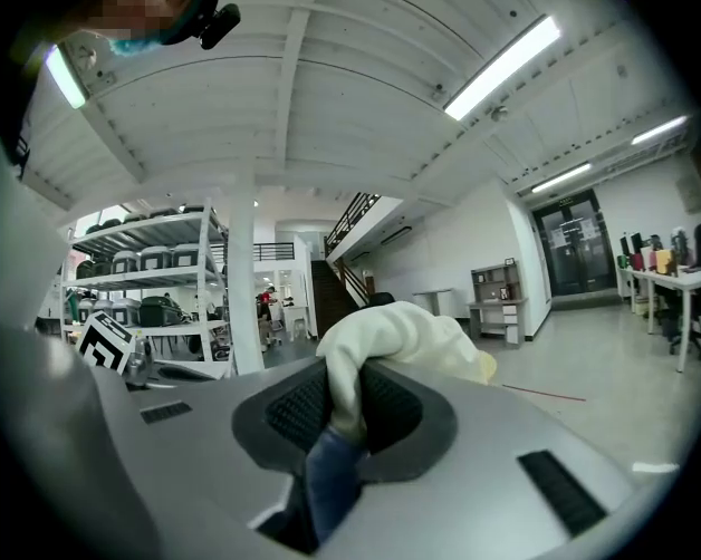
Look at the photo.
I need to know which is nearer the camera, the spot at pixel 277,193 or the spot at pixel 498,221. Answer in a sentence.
That's the spot at pixel 498,221.
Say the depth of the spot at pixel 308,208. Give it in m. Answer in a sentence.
Its depth is about 7.54 m.
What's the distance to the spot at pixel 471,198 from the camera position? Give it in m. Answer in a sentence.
It's 2.58 m away.
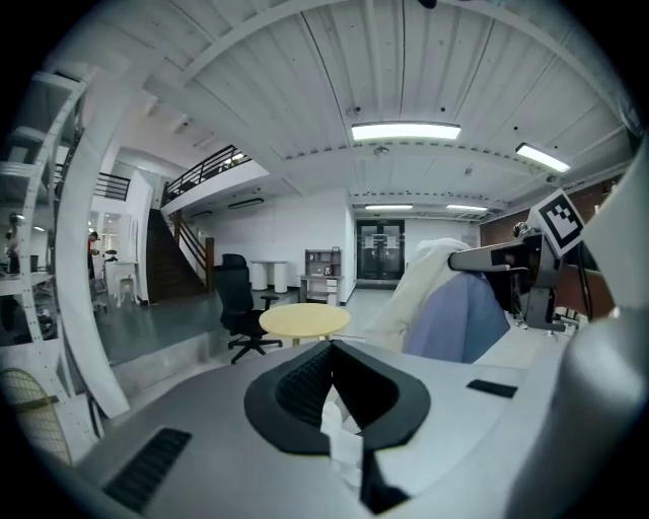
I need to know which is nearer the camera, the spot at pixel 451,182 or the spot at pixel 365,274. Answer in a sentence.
That's the spot at pixel 451,182.
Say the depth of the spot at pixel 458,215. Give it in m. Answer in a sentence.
Its depth is about 4.11 m.
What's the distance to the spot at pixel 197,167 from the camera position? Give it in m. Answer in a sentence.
It's 3.42 m away.
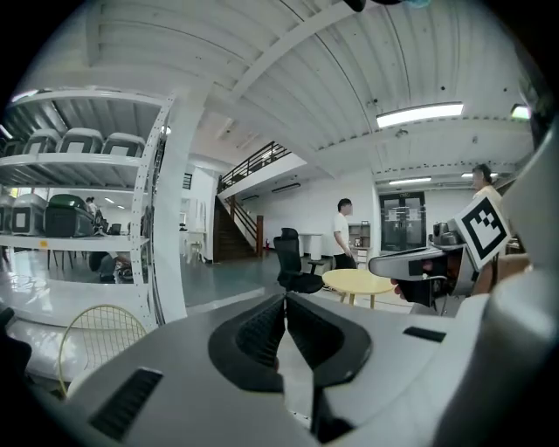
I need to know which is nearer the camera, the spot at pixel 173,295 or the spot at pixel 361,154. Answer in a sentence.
That's the spot at pixel 173,295.
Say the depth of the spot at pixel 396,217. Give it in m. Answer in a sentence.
Its depth is about 4.27 m.
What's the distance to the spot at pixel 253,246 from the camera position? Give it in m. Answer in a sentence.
It's 4.37 m away.
